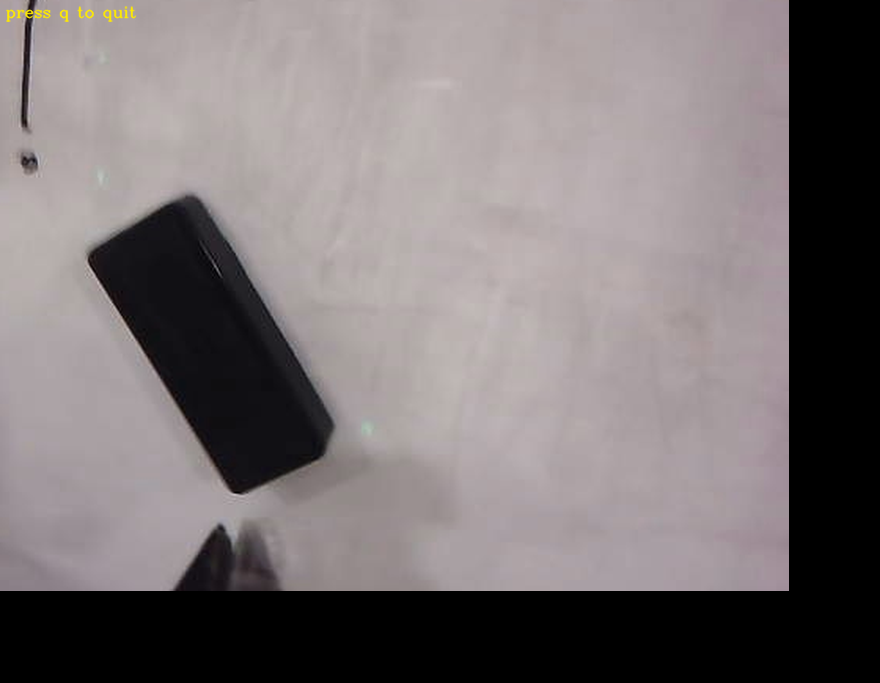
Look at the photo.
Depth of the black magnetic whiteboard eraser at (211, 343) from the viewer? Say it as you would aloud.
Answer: Two hundred ninety-five millimetres.
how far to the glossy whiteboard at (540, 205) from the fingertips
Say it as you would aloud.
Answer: Two hundred twenty millimetres.
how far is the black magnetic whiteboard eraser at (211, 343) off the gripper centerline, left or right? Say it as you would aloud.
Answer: Left by twenty-nine millimetres.
